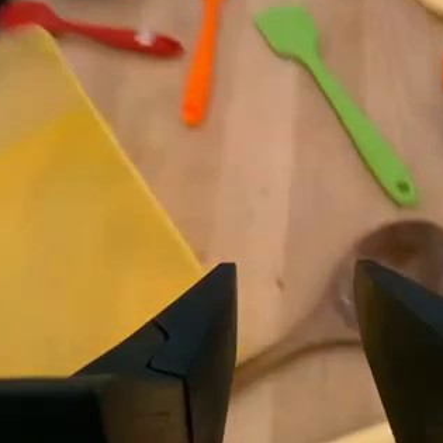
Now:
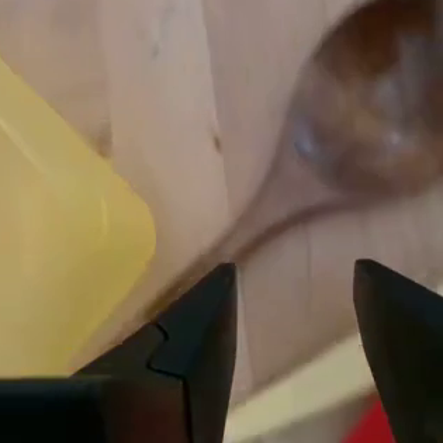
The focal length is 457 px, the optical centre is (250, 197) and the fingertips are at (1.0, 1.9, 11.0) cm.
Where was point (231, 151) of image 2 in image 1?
[288, 291]
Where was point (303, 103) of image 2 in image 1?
[345, 272]
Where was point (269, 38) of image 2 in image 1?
[329, 225]
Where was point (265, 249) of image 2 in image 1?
[299, 363]
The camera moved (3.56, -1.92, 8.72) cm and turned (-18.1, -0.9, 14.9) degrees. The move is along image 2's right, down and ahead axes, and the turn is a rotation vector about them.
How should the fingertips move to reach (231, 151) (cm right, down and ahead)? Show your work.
In image 1: (288, 291)
Lens distortion: small
Without the rotation = (288, 291) rotated by (18.1, 0.9, -14.9) degrees = (299, 133)
Parallax in x = 299 - 231 = 68 px
Pixels from centre = 299 - 250 = 49 px
Depth = (focal length * move right - pixels from centre * move ahead) / parallax = (457 * 3.56 - 49 * 8.72) / 68 = (1626.92 - 427.28) / 68 = 1199.64 / 68 = 17.6 cm
Right of the camera = (x - centre x) * depth / focal length = (231 - 250) * 17.6 / 457 = -0.7 cm
Down from the camera = (y - centre y) * depth / focal length = (151 - 197) * 17.6 / 457 = -1.8 cm
Offset = (right, down, depth) - fingertips = (-0.7, -1.8, 17.6) - (1.0, 1.9, 11.0) = (-1.7, -3.7, 6.6) cm
Is that point where the fingertips would close? no
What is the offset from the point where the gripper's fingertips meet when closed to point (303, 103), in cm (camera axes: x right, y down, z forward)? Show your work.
In image 1: (345, 272)
Lens distortion: small
Without the rotation = (345, 272) rotated by (18.1, 0.9, -14.9) degrees = (351, 100)
Parallax in x = 351 - 303 = 48 px
Pixels from centre = 351 - 250 = 101 px
Depth = (focal length * move right - pixels from centre * move ahead) / parallax = (457 * 3.56 - 101 * 8.72) / 48 = (1626.92 - 880.72) / 48 = 746.2 / 48 = 15.5 cm
Right of the camera = (x - centre x) * depth / focal length = (303 - 250) * 15.5 / 457 = 1.8 cm
Down from the camera = (y - centre y) * depth / focal length = (103 - 197) * 15.5 / 457 = -3.2 cm
Offset = (right, down, depth) - fingertips = (1.8, -3.2, 15.5) - (1.0, 1.9, 11.0) = (0.8, -5.1, 4.5) cm
Is that point where the fingertips would close? no
